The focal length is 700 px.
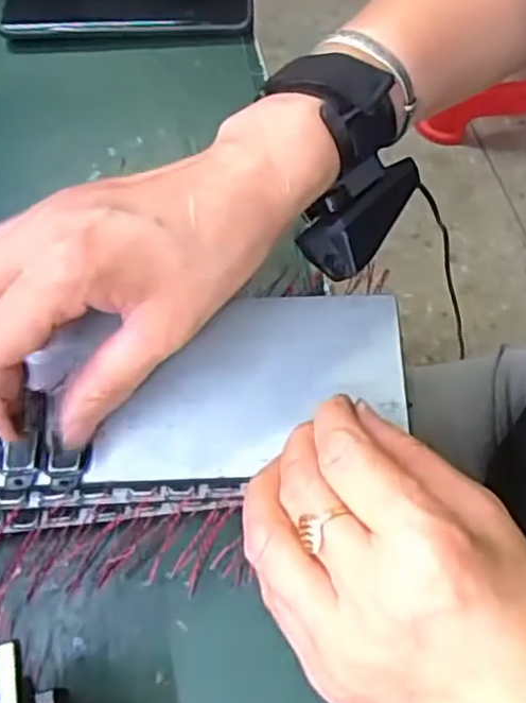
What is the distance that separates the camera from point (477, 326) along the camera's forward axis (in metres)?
1.10

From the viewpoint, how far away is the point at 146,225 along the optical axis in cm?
25.6

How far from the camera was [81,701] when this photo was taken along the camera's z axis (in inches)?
11.99

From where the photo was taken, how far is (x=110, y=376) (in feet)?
0.91

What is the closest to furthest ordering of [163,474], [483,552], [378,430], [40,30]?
1. [483,552]
2. [378,430]
3. [163,474]
4. [40,30]

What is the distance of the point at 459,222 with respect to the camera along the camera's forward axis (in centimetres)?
117.1

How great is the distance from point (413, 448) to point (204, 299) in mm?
96

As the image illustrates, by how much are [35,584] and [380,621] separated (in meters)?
0.17

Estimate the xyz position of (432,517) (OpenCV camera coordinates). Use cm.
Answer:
(5.2, 4.9, 21.8)

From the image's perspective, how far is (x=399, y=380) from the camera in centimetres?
30.5

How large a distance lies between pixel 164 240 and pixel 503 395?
29.7cm

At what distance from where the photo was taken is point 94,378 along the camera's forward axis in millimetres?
277

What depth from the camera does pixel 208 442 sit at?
0.30 meters

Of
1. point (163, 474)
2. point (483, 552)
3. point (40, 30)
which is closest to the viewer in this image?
point (483, 552)

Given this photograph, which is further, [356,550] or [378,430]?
[378,430]

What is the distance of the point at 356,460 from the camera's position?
0.23 m

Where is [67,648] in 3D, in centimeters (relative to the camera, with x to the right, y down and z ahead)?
(-7.5, 11.5, 31.2)

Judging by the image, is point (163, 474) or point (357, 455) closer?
point (357, 455)

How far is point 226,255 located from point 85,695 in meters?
0.18

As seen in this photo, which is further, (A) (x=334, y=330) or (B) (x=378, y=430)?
(A) (x=334, y=330)

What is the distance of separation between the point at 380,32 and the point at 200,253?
0.13 m

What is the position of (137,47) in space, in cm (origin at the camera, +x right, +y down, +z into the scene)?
(-8.2, -20.1, 44.8)

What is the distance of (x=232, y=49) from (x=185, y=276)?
0.25m
